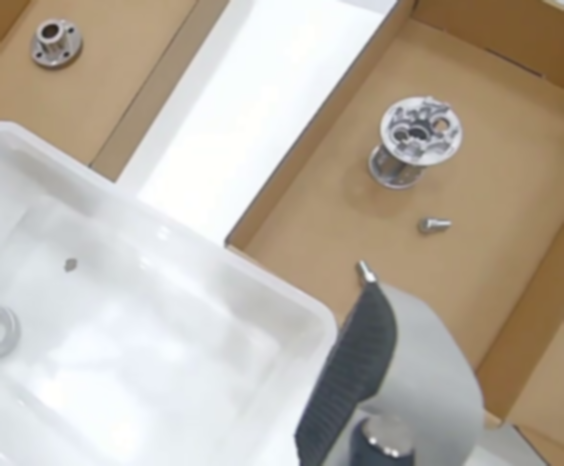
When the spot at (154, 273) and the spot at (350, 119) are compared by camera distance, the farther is the spot at (350, 119).
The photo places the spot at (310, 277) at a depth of 16 inches.
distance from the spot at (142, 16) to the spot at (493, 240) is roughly 15 inches
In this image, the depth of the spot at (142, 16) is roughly 18 inches.
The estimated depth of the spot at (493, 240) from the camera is 17 inches.
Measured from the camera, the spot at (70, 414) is 14 inches away.
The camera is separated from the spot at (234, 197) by 17 inches.
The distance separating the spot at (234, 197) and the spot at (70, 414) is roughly 9 inches.
